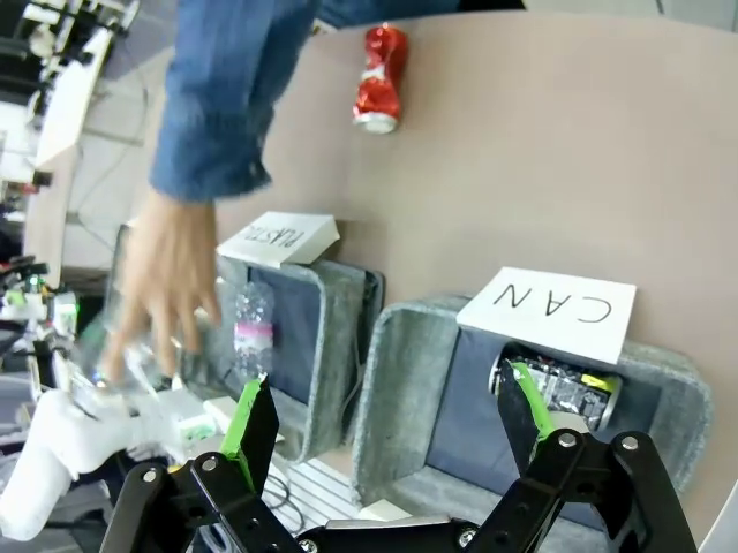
How far does the spot at pixel 605,194 lie from the point of view of this shot (centimetres)? Digits only.
29.7
what is distance of the spot at pixel 551,74 to the camera
(in centimetres) Digits only.
32.5
From this vantage point, how far off is the spot at pixel 718,331 (centimetres)? Digits only.
22.5
How far off is the spot at pixel 288,302 from the spot at pixel 181,502 (centimetres)? Digits only.
45.8
Which has the larger depth value, the spot at pixel 230,371 or the spot at pixel 588,273?
spot at pixel 230,371
Is the camera more than 30 centimetres away from the spot at pixel 288,302?
Yes.
